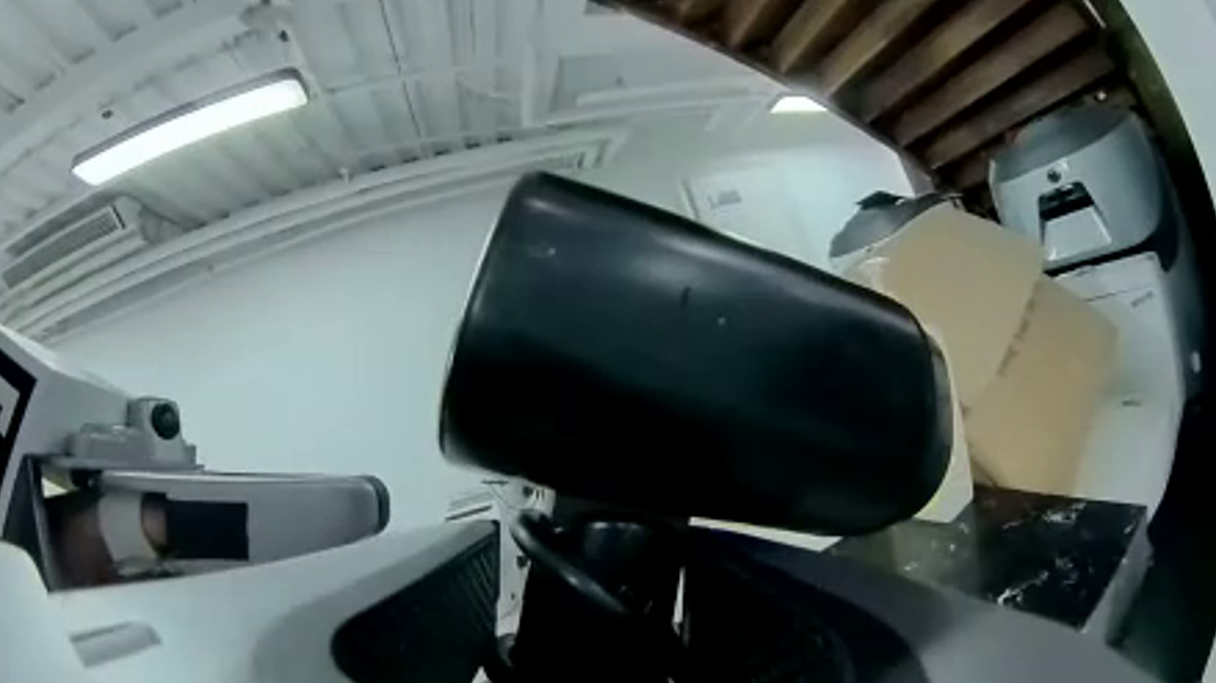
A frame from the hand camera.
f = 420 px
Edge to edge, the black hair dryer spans 5.7 cm.
